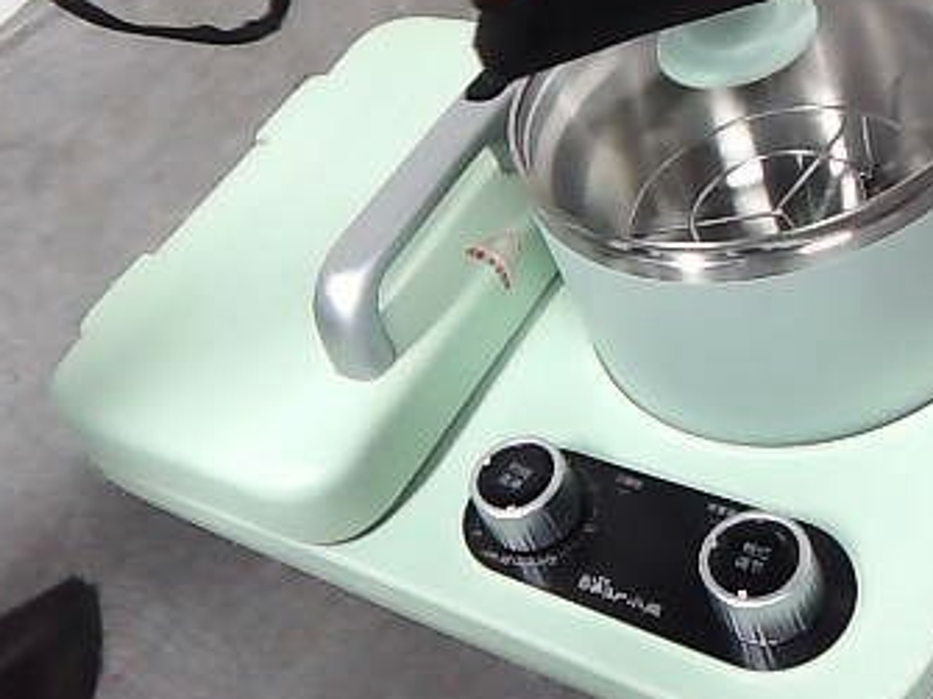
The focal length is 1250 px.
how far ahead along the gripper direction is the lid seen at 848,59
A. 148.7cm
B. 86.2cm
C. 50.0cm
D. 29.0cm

D

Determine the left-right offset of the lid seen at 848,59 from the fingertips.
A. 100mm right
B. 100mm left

A

